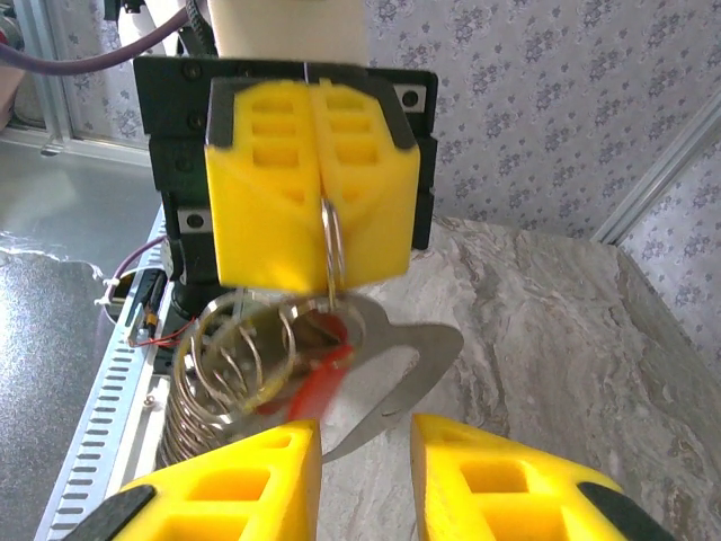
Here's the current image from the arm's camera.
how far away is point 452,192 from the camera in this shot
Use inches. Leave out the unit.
32.1
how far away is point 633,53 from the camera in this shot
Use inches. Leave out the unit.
26.2
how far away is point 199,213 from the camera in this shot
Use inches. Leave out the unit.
6.4
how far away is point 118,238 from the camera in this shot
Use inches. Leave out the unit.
21.9
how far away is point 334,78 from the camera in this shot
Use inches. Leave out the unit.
5.1
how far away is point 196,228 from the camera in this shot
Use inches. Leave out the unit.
6.5
